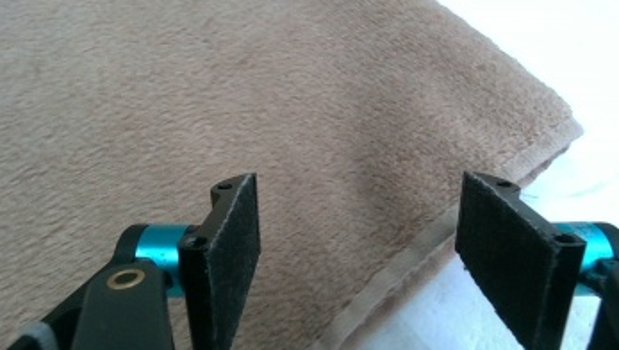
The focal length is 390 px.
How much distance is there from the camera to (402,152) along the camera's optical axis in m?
0.125

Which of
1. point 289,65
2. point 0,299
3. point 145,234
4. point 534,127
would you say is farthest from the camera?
point 289,65

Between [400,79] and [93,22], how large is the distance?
0.137m

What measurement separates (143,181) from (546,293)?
0.115 metres

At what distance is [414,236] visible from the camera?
4.20 inches

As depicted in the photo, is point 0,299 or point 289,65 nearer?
point 0,299

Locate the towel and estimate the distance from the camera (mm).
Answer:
[163, 90], 155 mm

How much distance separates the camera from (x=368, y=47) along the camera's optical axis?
0.161 meters

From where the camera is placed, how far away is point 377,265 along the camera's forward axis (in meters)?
0.102

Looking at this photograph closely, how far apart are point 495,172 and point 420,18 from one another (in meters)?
0.082

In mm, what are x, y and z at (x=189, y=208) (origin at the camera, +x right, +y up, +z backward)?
(-37, -10, -120)

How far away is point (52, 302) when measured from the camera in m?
0.100

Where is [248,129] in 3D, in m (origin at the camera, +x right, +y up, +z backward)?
(-0.022, 0.016, -0.140)

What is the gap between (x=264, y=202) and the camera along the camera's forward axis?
0.385ft

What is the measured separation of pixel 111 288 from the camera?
0.211ft

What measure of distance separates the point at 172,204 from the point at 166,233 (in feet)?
0.140

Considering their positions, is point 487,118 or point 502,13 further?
point 502,13

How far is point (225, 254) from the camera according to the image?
2.90 inches
